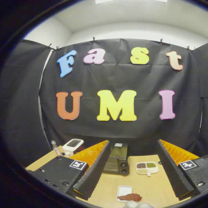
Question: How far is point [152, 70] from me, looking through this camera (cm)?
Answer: 73.7 cm

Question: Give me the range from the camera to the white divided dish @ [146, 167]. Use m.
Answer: 0.444 m

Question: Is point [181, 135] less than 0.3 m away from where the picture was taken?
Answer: No

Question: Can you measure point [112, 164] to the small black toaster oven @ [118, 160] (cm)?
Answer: 4.7 cm

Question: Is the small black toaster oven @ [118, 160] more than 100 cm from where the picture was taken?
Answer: No

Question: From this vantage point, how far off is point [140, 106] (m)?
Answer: 0.754 m

